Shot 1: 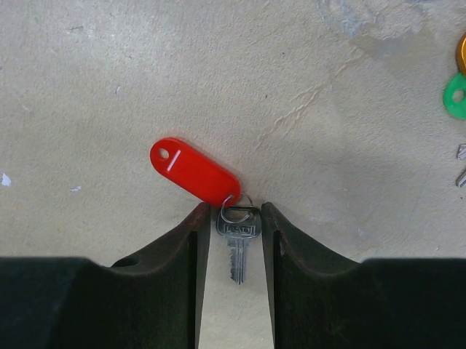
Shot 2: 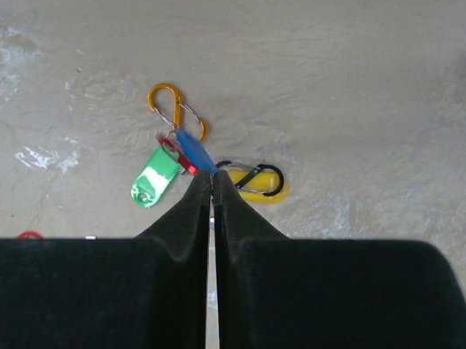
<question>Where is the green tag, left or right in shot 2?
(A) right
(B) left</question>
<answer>B</answer>
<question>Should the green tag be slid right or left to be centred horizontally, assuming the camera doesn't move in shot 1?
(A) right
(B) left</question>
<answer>B</answer>
